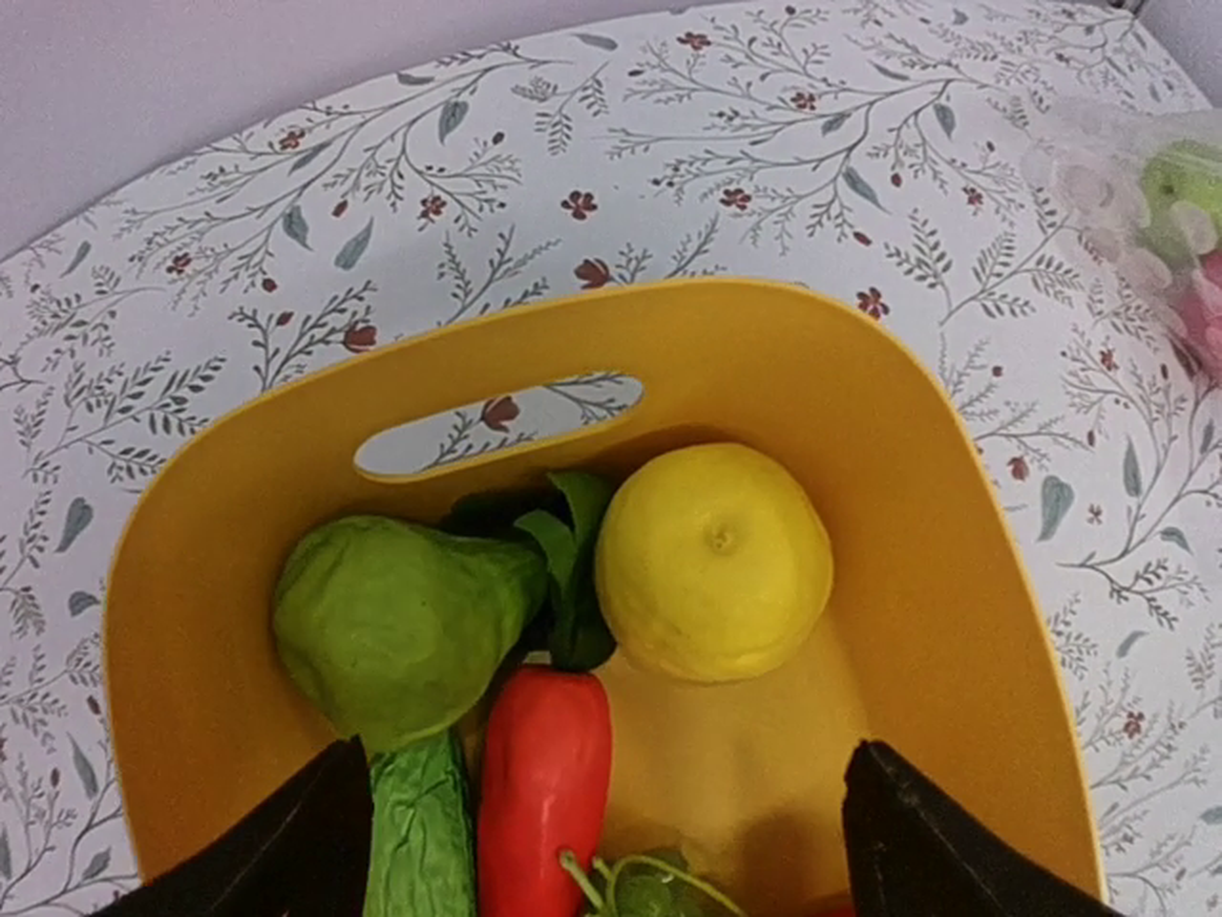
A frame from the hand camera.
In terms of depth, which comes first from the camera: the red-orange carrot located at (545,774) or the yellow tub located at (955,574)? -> the yellow tub
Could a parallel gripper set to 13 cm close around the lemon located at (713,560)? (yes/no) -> yes
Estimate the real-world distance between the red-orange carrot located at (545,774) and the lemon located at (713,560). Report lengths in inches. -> 3.2 in
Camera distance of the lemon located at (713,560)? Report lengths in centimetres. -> 16.9 cm
